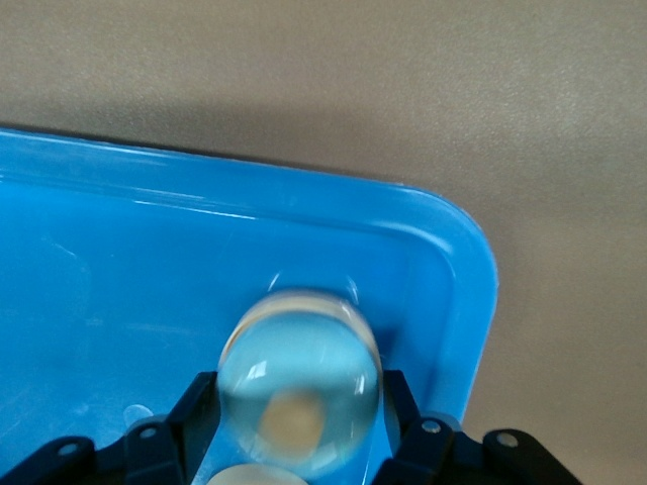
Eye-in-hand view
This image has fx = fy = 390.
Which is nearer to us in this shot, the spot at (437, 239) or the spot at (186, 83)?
The spot at (437, 239)

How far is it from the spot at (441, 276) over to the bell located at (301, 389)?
2.4 inches

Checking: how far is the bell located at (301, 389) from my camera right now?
4.9 inches

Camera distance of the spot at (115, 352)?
7.1 inches

